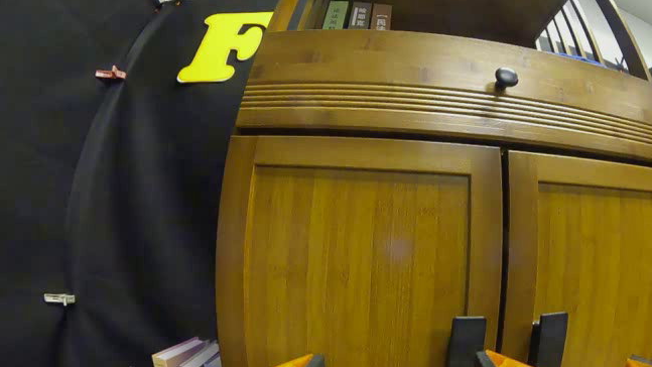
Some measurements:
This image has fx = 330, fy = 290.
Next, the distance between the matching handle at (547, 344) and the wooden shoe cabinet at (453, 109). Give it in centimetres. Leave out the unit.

28.5

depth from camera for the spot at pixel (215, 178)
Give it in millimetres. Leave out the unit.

774

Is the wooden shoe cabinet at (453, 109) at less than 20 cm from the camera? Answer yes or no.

no

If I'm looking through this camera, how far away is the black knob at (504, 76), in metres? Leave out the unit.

0.290

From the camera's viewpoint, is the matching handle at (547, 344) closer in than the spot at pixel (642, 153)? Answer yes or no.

yes

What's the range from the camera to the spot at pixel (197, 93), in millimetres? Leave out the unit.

827

